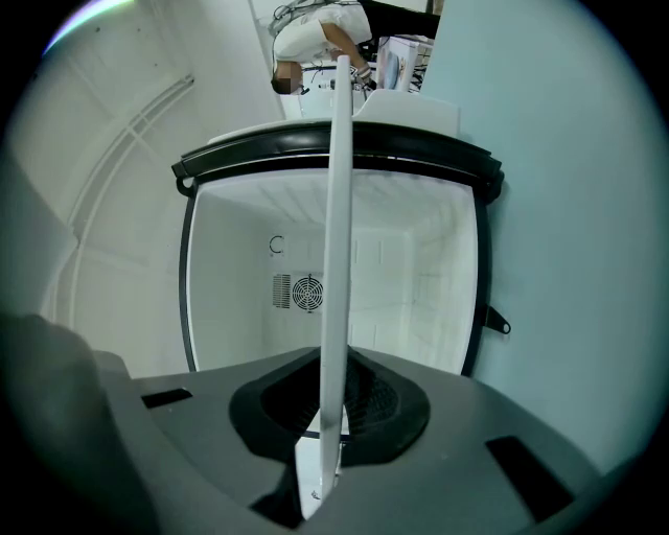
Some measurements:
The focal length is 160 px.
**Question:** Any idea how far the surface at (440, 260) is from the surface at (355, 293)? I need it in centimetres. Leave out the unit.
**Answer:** 20

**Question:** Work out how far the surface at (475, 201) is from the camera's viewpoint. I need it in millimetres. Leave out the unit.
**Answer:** 165

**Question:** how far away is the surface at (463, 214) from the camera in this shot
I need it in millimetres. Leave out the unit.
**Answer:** 178

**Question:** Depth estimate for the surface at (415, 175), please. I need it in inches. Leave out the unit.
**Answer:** 7

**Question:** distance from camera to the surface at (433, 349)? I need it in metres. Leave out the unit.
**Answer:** 0.24

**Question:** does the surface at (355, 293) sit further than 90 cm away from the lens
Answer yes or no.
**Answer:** no

